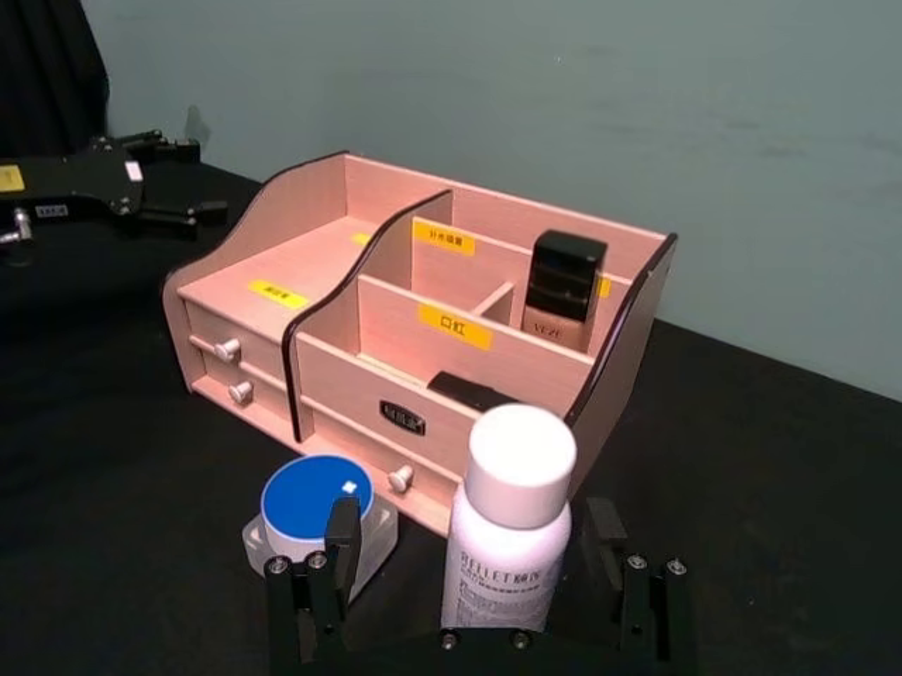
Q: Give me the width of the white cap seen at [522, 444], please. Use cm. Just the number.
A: 3.2
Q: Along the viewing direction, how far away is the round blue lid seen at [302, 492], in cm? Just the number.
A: 27.1
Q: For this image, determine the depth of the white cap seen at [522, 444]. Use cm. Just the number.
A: 17.9
